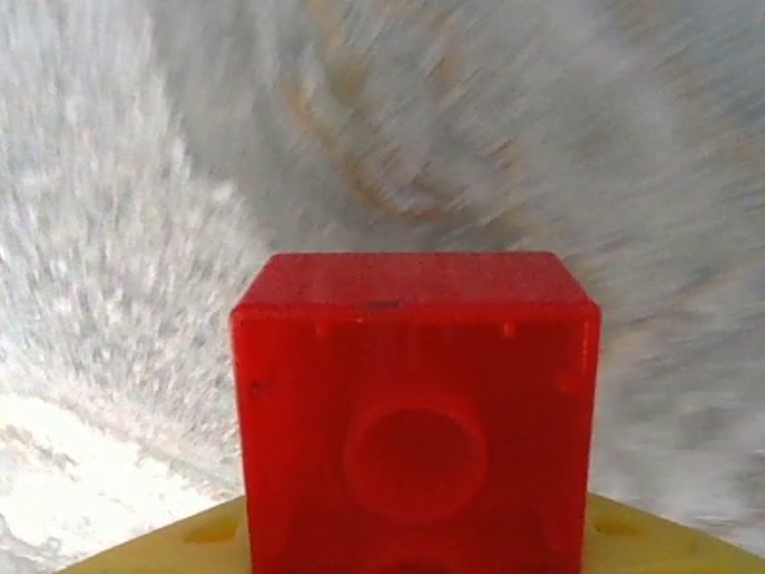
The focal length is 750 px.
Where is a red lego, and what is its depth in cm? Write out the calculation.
Location: (417, 385)
Opposite edges: (245, 481), (586, 481)
Size in pixels = 586 − 245 = 341 px
True size ≈ 2.9 cm
Depth = focal length × true size / size in pixels = 750 × 2.9 / 341 = 6.4 cm
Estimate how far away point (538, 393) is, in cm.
6.1
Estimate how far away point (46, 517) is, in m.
0.130
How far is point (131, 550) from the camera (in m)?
0.076
